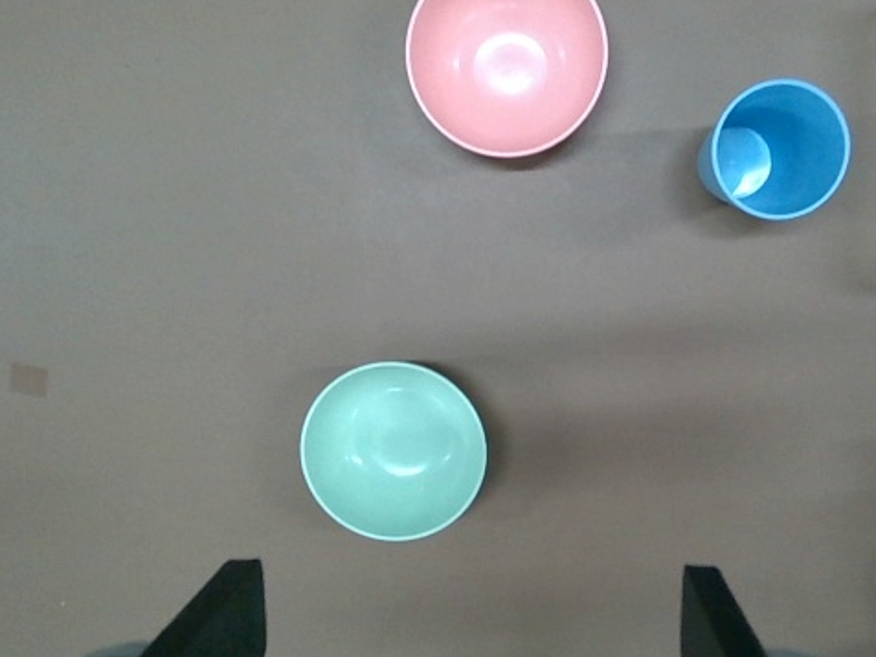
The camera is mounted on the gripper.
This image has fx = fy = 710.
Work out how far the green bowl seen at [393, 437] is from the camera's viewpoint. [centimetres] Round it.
56 cm

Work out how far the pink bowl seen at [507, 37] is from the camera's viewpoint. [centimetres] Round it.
51 cm

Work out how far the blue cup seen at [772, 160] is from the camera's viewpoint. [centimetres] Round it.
52 cm

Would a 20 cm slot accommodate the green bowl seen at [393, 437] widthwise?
yep

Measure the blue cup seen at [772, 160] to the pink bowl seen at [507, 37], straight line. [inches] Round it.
8 in

